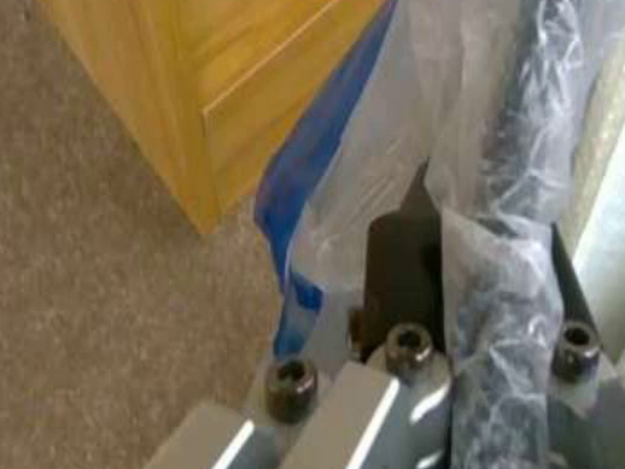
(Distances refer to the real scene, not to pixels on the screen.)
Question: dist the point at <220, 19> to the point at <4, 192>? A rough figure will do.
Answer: It's about 18cm.

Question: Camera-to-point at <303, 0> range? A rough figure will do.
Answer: Estimated at 36cm.

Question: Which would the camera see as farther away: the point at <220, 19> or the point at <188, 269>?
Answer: I think the point at <188, 269>.

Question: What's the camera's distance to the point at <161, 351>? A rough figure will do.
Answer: It's about 38cm away.

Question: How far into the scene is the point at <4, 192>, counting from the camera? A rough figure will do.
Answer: Looks like 42cm.

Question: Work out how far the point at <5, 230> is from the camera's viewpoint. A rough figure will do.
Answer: Looks like 41cm.

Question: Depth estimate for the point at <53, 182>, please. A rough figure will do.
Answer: About 42cm.

